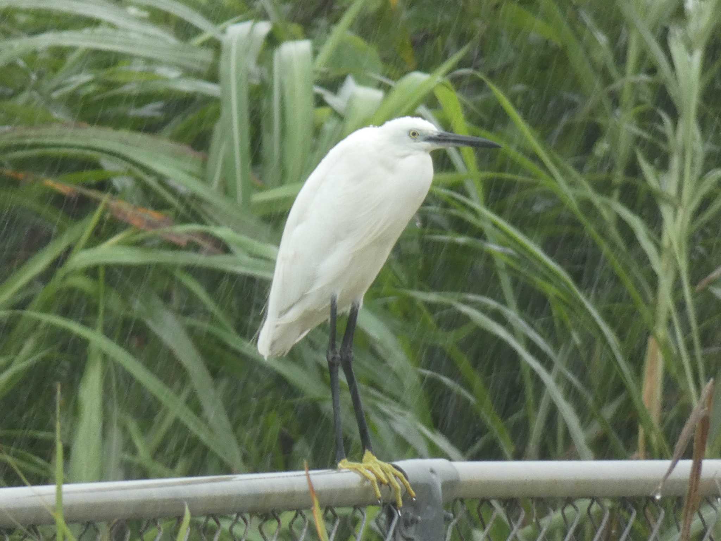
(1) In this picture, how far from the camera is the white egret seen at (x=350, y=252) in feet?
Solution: About 5.1 ft from the camera.
